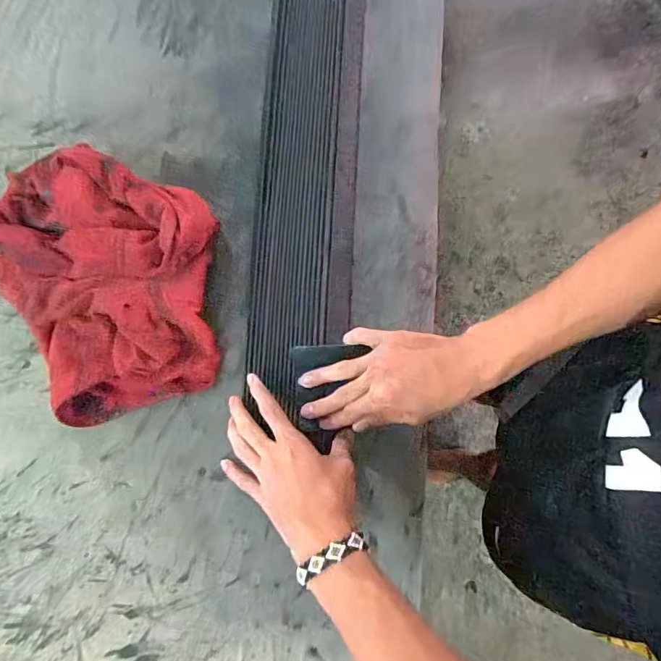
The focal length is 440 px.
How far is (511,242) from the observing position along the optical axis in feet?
4.337

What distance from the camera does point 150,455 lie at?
18.50 inches

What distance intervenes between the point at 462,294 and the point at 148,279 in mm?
1010

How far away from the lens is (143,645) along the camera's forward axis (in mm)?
418

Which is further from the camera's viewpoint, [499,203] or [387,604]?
[499,203]

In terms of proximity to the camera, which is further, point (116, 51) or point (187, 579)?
point (116, 51)

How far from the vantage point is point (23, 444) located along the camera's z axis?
0.480 metres

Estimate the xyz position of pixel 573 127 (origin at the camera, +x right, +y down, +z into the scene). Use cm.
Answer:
(78.7, -65.0, 144.6)

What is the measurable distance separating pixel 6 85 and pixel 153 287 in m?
0.375

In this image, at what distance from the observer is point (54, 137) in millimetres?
592

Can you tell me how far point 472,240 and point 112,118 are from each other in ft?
3.316

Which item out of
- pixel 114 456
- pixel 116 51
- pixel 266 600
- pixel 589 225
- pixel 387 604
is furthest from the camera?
pixel 589 225

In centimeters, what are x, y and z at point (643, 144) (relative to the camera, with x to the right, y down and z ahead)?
(99.5, -58.8, 141.6)

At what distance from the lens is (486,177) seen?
138.8cm

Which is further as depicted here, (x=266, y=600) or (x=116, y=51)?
(x=116, y=51)

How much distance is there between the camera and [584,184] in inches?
55.14

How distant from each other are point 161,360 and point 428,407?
0.932 feet

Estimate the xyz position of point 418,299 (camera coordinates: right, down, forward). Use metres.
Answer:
(0.105, -0.036, 0.523)

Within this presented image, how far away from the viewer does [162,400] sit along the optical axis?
0.483 m

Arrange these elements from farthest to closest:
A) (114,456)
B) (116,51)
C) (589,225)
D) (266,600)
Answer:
(589,225) → (116,51) → (114,456) → (266,600)

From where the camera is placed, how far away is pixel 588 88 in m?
1.462

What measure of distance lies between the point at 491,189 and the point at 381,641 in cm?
136.0

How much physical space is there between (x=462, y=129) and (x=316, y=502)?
1.367 metres
